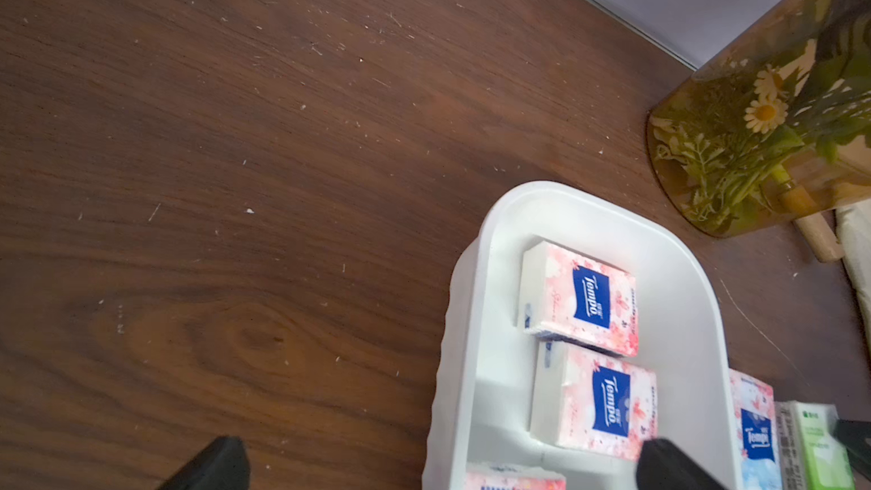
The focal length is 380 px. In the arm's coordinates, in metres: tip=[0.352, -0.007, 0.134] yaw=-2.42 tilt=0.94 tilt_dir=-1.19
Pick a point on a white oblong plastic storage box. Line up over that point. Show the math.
White oblong plastic storage box: at (490, 354)
Spot straight below the gripper: (355, 425)
Gap right in the image ≈ 0.077 m
Gap up in the image ≈ 0.035 m
Image right, in the arm's axes = (cos(yaw), sin(yaw)) = (cos(-2.42), sin(-2.42)) = (-0.751, -0.661)
Image up, in the arm's axes = (-sin(yaw), cos(yaw)) = (0.661, -0.751)
Move = gap right * image right + gap up * image up = 0.077 * (-0.751, -0.661) + 0.035 * (0.661, -0.751) = (-0.035, -0.077) m
New position = tip + move = (0.352, -0.007) + (-0.035, -0.077) = (0.317, -0.084) m
Distance to move = sqrt((-0.035)^2 + (-0.077)^2) = 0.085 m
Already lined up (within 0.02 m)? 0.085 >= 0.02, so no
